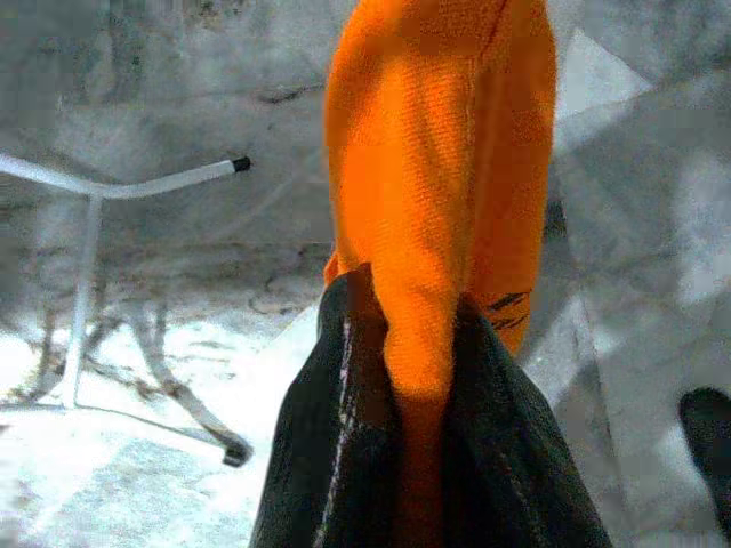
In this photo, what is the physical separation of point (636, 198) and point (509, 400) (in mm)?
752

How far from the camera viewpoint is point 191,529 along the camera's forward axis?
0.68 metres

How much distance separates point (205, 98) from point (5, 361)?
593mm

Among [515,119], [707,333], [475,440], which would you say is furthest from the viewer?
[707,333]

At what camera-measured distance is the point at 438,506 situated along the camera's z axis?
6.0cm

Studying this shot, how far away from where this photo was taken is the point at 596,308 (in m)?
0.66

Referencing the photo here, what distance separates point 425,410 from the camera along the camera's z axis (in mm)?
60

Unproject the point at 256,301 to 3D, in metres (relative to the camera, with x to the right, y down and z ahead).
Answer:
(-0.182, 0.047, 0.752)

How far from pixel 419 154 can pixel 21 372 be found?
3.175ft

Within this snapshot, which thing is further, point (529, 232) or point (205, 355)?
point (205, 355)

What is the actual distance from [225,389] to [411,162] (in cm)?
71.9

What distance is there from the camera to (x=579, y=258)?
0.69m

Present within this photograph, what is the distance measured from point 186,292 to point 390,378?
2.558 ft

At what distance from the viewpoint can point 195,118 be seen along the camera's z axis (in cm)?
87.4

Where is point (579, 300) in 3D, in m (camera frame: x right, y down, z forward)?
(0.306, 0.040, 0.669)

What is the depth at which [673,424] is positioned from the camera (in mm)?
614

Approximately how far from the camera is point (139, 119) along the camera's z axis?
0.90 m

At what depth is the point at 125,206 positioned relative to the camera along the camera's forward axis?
2.785ft

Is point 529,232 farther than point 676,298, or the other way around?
point 676,298

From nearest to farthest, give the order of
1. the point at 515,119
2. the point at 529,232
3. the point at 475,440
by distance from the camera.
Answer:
the point at 475,440 < the point at 515,119 < the point at 529,232

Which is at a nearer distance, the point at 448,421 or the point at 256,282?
the point at 448,421

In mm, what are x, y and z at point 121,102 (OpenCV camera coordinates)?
(-492, -341, 917)
